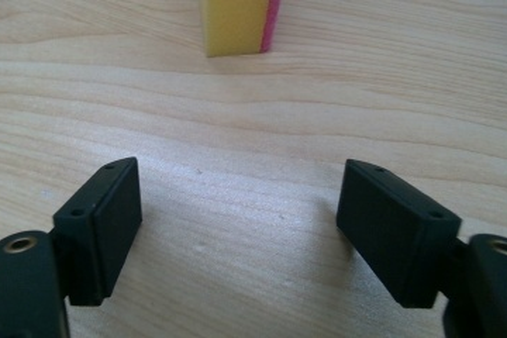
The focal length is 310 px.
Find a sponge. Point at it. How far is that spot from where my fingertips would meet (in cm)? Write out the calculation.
Where the fingertips would meet: pixel (238, 192), depth: about 11.2 cm
Sponge: pixel (238, 20), depth: about 12.7 cm
Ahead = object depth - fingertip depth = 12.7 - 11.2 = 1.5 cm
Right of the fingertips: about 0.1 cm
Down from the fingertips: about -7.0 cm
Distance = sqrt(ahead^2 + right^2 + down^2) = sqrt(1.5^2 + 0.1^2 + (-7.0)^2) = 7.2 cm
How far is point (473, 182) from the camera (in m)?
0.116
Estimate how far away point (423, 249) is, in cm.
6.5
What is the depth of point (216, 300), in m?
0.095
